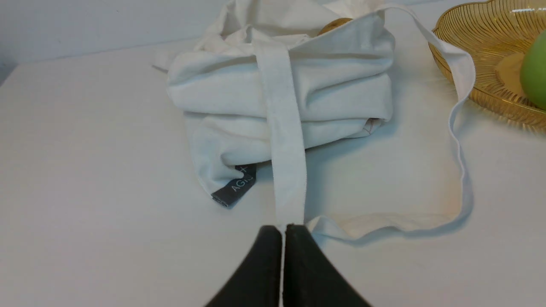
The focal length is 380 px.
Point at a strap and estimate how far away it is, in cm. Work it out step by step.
Pixel: (283, 128)
Opposite edges: (270, 143), (303, 140)
Span in the image = √((303 − 270)² + (143 − 140)²) = 33 px
Actual span ≈ 2.4 cm
Distance = focal length × actual span ÷ span in the image = 380 × 2.4 ÷ 33 = 27.6 cm
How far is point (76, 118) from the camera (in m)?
0.434
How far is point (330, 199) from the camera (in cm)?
30.5
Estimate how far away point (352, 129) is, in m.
0.326
